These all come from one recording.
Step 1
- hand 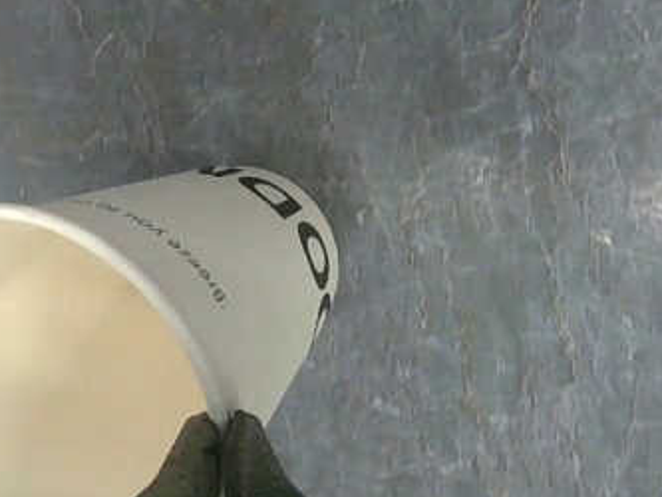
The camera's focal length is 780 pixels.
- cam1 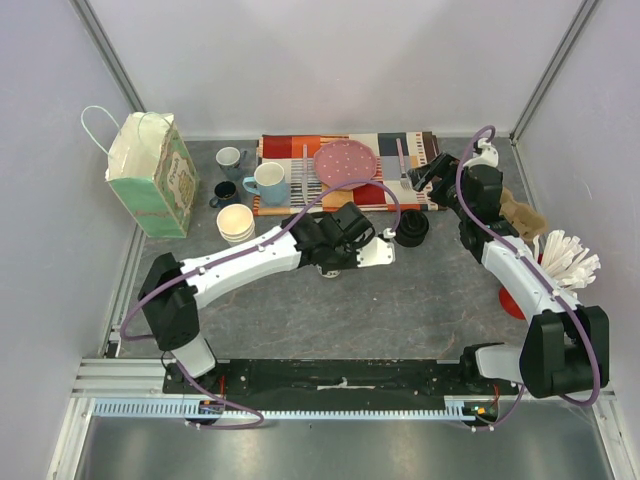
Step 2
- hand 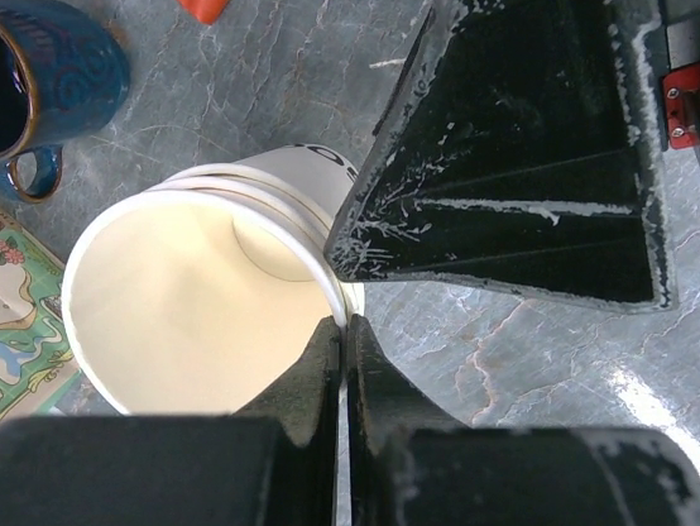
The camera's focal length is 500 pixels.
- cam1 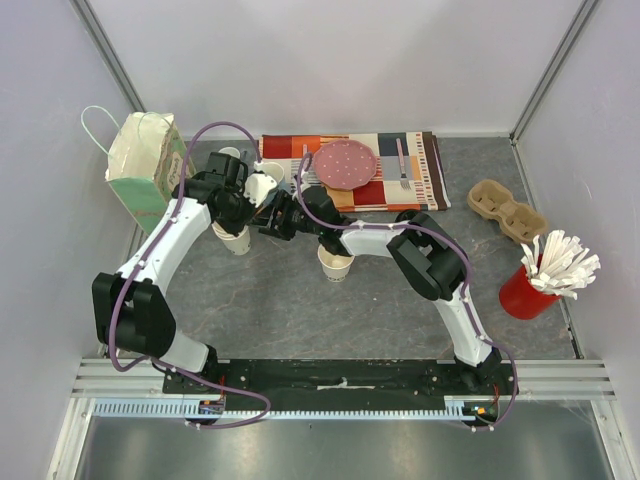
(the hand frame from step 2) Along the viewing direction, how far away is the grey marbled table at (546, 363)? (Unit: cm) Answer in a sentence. In camera coordinates, the grey marbled table at (546, 363) has a depth of 29.5cm.
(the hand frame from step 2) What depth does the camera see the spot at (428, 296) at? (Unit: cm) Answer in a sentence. The spot at (428, 296) lies at roughly 28.9cm from the camera.
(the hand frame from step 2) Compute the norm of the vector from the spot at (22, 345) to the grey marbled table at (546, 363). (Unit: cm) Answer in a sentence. The spot at (22, 345) and the grey marbled table at (546, 363) are 29.6cm apart.
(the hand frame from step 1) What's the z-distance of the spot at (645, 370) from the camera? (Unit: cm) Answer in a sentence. From where the picture was taken, the spot at (645, 370) is about 25.9cm away.
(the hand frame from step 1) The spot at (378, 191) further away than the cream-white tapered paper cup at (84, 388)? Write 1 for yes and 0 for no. 1
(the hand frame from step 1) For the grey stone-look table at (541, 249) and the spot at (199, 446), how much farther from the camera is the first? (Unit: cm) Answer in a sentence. From the camera, the grey stone-look table at (541, 249) is more distant than the spot at (199, 446) by 13.3cm.
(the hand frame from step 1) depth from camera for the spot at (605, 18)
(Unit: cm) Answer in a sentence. The distance from the camera to the spot at (605, 18) is 22.5cm.
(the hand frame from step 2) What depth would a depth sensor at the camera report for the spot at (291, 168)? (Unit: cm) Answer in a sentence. The scene depth at the spot at (291, 168) is 18.6cm.
